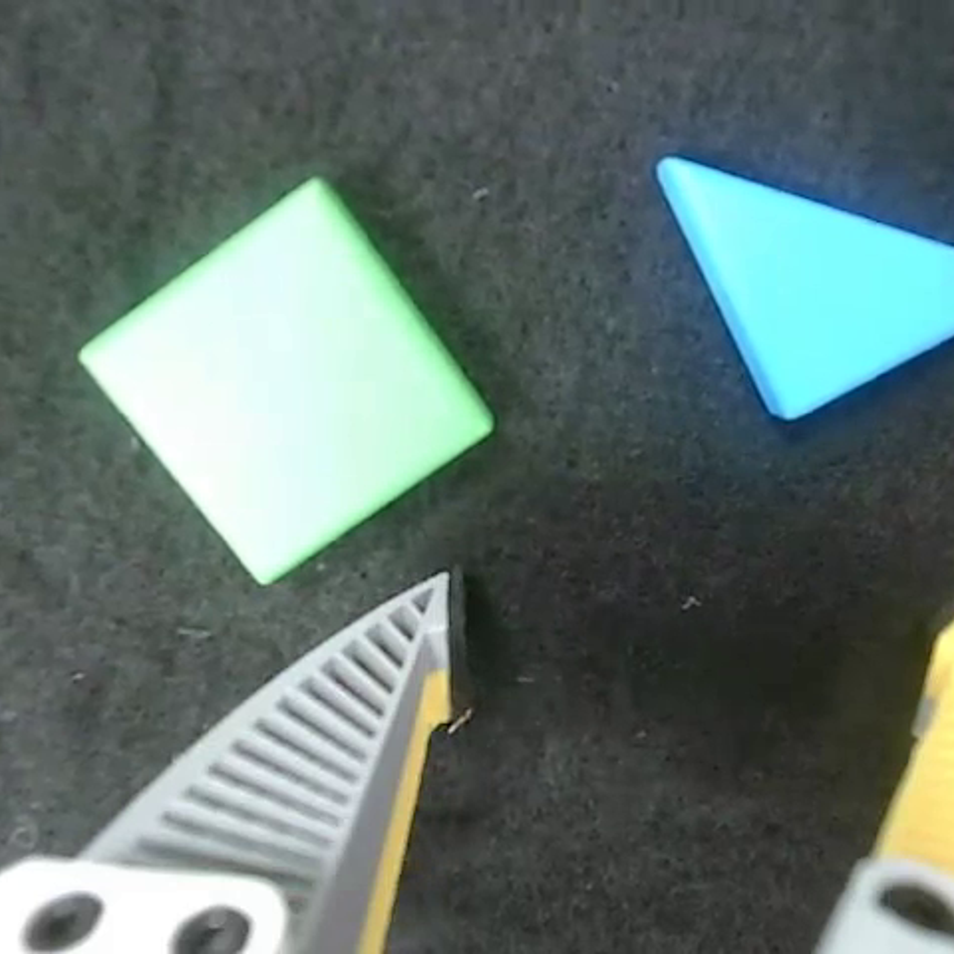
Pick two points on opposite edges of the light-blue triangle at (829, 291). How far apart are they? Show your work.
Real span: about 2.4 cm
Endpoints: (788, 419), (855, 215)
Span in pixels = sqrt((855 - 788)^2 + (419 - 215)^2) = 215 px
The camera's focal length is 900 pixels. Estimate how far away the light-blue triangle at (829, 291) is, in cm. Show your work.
Distance from the camera = focal length * real span / span in pixels = 900 * 2.4 / 215 = 10.0 cm
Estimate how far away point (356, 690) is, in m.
0.105
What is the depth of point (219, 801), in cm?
8.8
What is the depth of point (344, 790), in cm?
8.9
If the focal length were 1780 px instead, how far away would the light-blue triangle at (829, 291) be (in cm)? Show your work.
Distance from the camera = focal length * real span / span in pixels = 1780 * 2.4 / 215 = 19.9 cm
